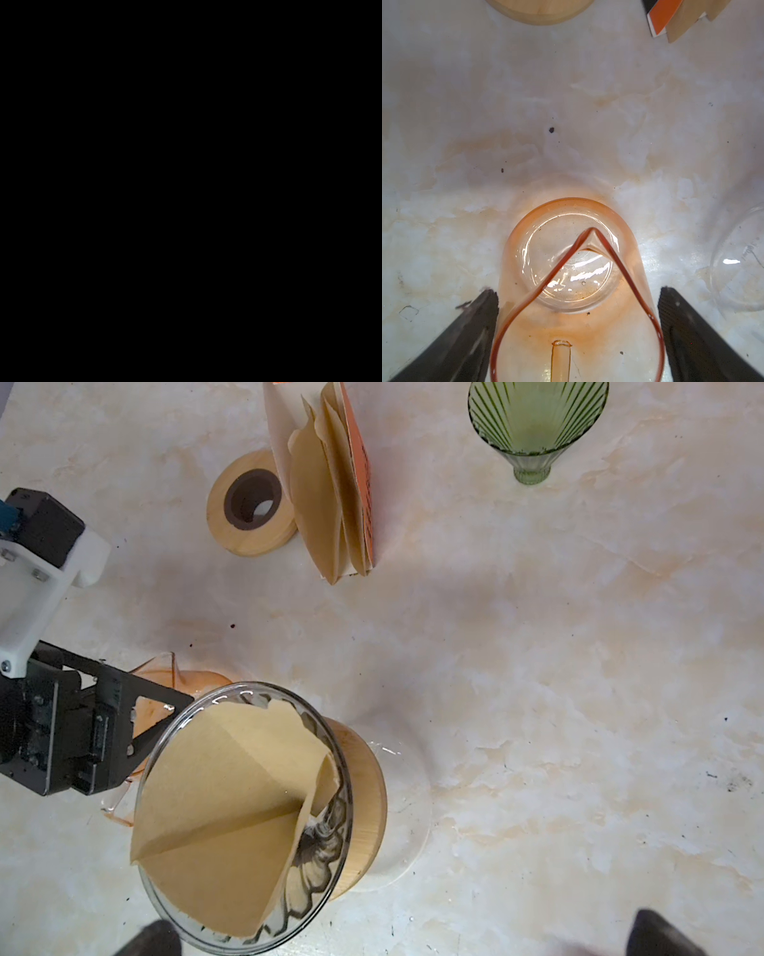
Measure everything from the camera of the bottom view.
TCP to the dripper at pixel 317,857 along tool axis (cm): 8
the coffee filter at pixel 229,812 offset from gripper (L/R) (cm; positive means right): -9
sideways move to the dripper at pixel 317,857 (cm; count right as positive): -3
